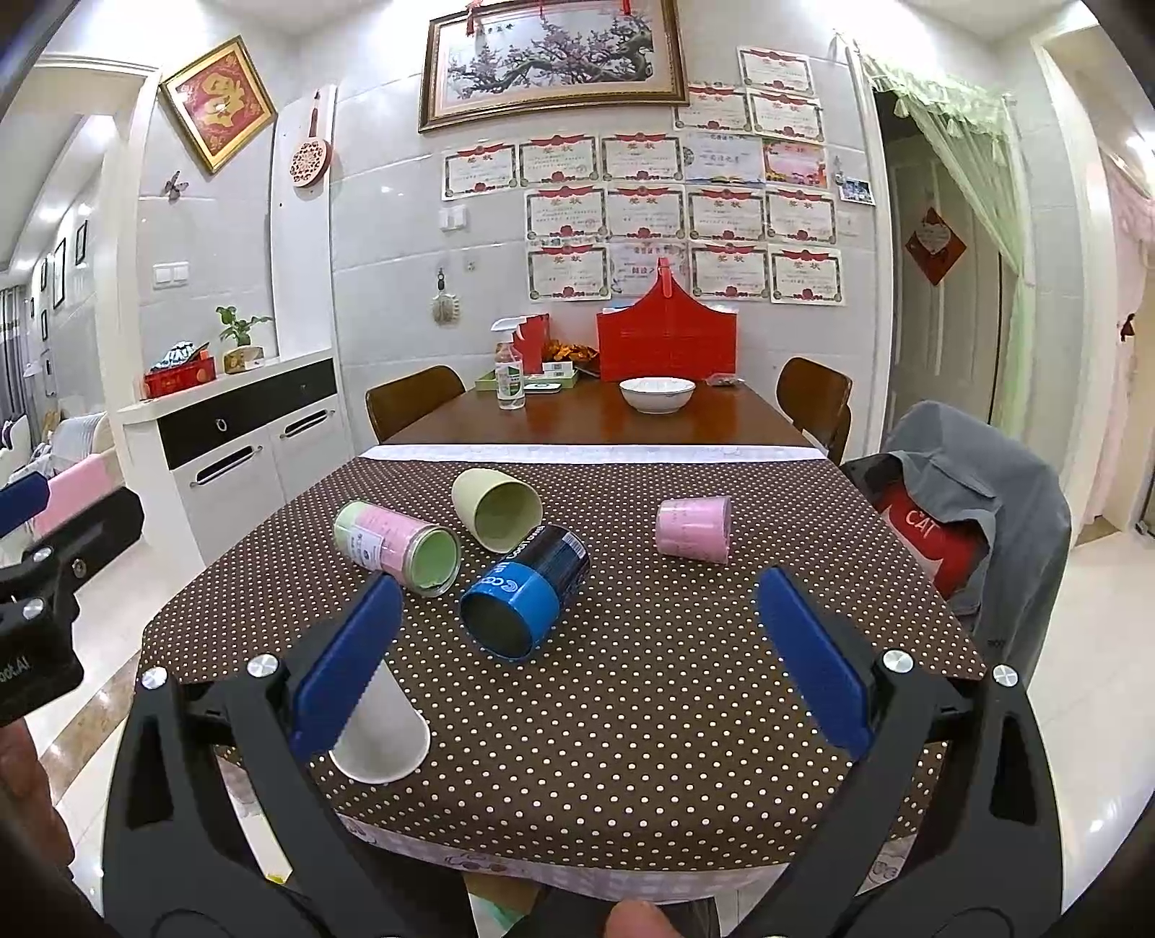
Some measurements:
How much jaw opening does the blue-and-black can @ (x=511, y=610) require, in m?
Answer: 0.062
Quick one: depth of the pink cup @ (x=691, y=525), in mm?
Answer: 407
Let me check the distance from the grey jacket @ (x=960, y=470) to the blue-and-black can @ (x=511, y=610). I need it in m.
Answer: 0.748
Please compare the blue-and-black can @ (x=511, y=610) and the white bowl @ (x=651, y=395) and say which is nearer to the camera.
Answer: blue-and-black can
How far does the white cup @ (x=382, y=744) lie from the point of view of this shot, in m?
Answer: 0.199
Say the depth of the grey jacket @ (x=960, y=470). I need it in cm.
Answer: 55.4
